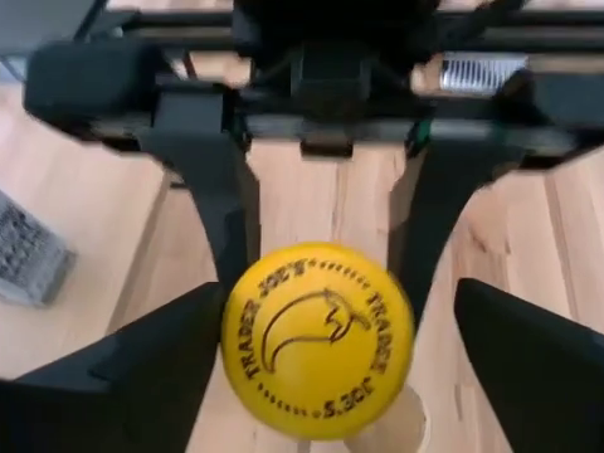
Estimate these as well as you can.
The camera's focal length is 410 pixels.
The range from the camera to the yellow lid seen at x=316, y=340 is 9.8cm.
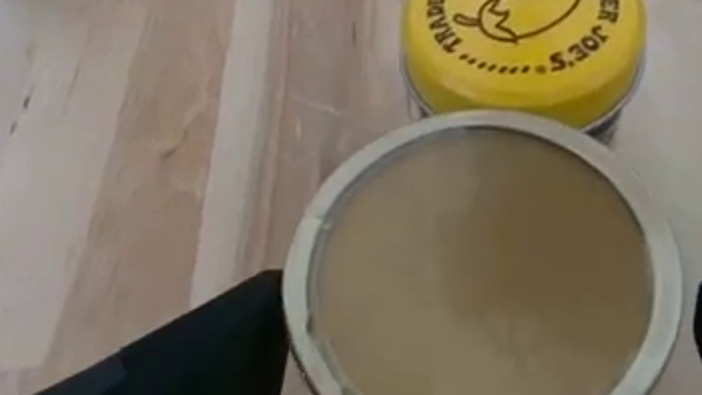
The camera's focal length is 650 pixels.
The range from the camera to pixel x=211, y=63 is 29.3cm.
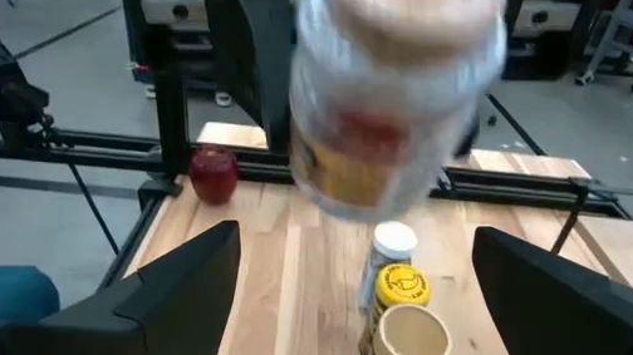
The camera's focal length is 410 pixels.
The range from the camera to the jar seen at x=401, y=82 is 6.7cm.
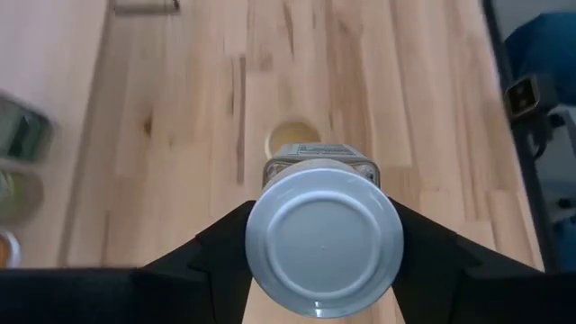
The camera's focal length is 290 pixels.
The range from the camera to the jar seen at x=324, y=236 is 8.1cm.
